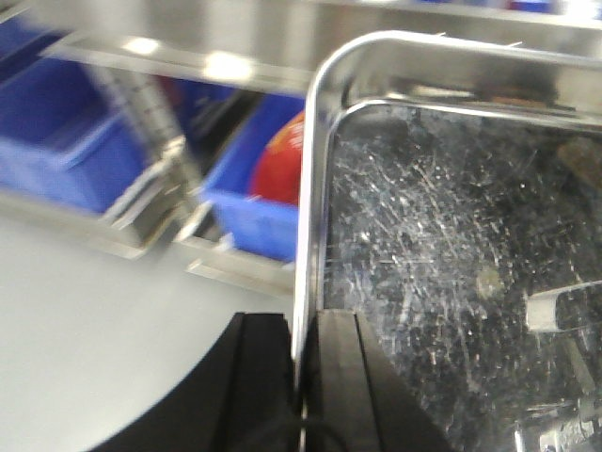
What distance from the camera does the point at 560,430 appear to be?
0.518 feet

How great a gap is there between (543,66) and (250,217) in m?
0.725

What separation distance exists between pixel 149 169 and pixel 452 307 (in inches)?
40.03

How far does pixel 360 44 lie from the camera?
7.40 inches

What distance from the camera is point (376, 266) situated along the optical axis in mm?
150

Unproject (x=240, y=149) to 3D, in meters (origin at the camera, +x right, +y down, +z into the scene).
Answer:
(-0.100, -0.115, 0.947)

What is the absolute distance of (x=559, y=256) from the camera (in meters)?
0.175

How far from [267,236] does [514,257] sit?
0.784 meters

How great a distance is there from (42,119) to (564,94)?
128.4cm

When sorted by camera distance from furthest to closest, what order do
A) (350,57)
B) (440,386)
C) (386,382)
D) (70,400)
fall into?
(70,400) → (350,57) → (440,386) → (386,382)

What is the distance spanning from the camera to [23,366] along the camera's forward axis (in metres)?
1.114

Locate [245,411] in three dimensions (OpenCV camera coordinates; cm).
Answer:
(-0.7, 3.5, 7.9)

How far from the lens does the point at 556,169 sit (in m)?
0.185

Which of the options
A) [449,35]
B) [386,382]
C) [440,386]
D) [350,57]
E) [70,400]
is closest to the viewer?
[386,382]

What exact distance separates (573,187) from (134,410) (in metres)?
1.050

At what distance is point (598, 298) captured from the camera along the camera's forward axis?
17.8 centimetres

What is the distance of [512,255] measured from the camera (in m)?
0.161

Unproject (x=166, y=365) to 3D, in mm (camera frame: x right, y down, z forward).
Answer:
(-287, 375, 1100)

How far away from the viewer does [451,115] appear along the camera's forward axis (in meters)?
0.188

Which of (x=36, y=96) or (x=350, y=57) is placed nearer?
(x=350, y=57)

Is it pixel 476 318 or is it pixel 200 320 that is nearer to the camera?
pixel 476 318

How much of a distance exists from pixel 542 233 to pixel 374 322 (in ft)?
0.250

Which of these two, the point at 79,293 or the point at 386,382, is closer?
the point at 386,382
